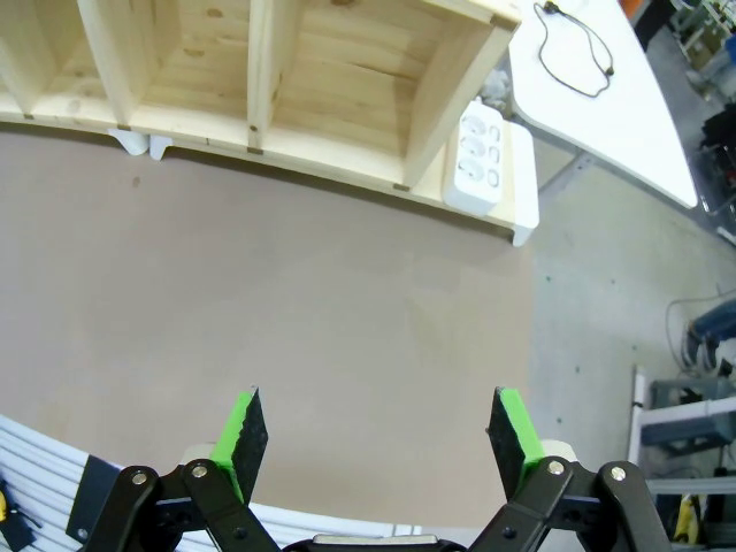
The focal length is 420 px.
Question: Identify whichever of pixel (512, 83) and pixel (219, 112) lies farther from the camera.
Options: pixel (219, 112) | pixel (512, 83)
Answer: pixel (512, 83)

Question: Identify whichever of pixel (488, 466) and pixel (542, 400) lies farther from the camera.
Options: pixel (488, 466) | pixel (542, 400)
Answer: pixel (542, 400)

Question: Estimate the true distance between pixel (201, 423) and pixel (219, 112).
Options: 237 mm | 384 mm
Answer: 384 mm

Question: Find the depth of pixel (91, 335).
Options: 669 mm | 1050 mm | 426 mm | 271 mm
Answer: 426 mm

